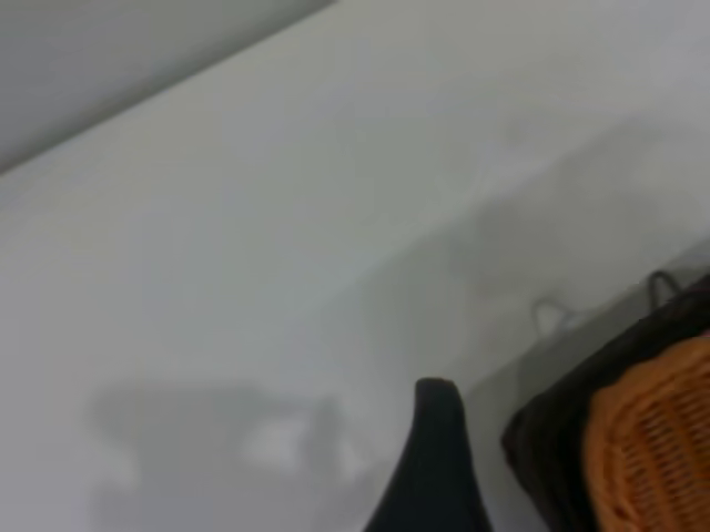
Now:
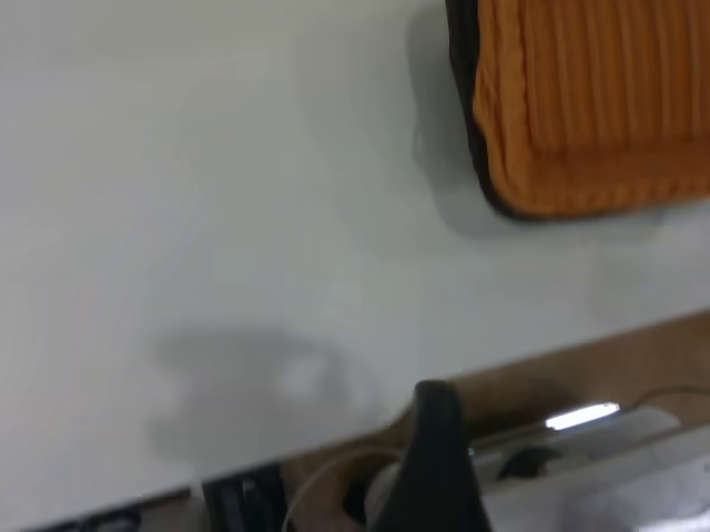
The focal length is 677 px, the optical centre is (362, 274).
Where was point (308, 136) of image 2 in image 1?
out of view
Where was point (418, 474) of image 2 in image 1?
on the gripper
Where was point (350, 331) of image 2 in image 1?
out of view
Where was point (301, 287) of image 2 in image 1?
out of view
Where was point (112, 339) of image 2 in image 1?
out of view
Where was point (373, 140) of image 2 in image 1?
out of view
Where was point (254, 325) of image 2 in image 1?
out of view
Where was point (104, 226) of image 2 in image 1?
out of view
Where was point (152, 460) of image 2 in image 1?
out of view
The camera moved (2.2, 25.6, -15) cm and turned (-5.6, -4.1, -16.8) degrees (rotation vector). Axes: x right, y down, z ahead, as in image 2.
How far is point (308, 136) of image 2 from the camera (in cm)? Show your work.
In image 1: out of view, so can't triangulate
Depth ≈ 51.0 cm
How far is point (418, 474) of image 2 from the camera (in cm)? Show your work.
In image 1: it moves with the camera, so can't triangulate
Depth ≈ 9.4 cm
